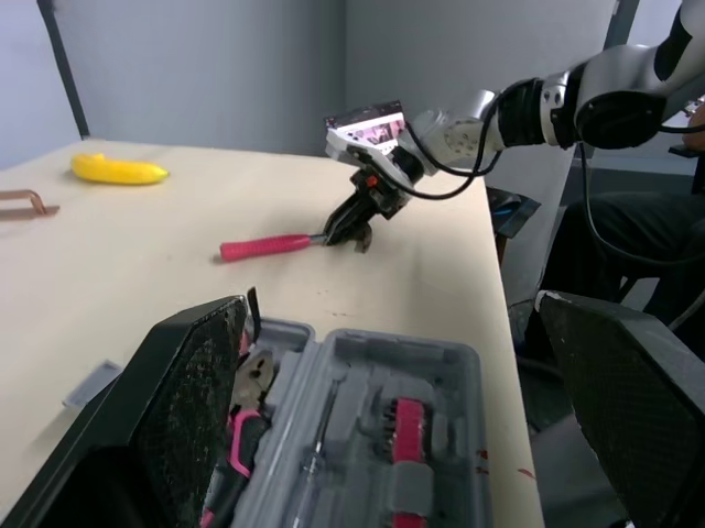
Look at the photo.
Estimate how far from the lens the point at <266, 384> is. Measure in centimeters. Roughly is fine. 30 cm
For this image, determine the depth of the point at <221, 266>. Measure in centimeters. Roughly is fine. 45 cm
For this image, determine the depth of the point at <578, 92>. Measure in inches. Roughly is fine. 14 in
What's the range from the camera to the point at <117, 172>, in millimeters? 618 mm
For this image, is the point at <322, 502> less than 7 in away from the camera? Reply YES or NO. NO
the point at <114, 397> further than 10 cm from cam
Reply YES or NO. NO
